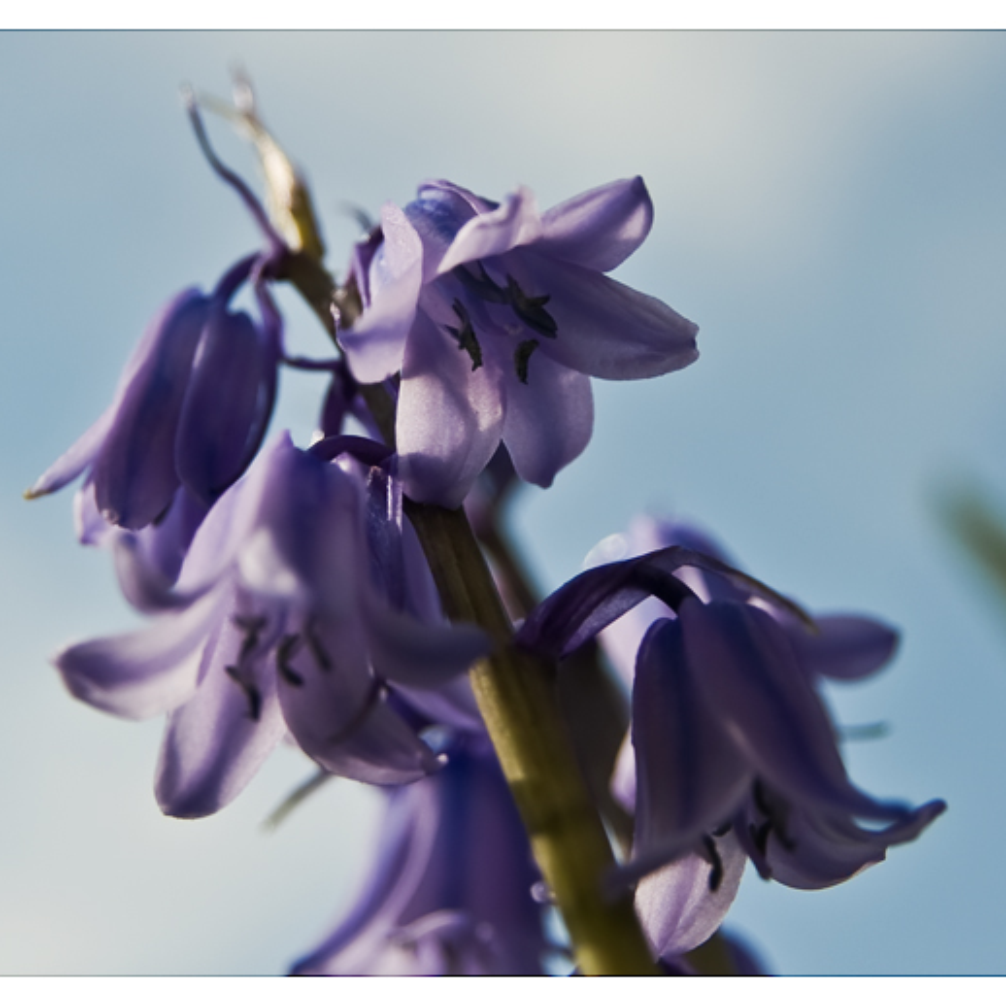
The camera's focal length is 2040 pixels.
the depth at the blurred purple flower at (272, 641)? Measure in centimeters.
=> 18.2
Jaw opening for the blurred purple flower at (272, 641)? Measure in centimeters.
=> 2.8
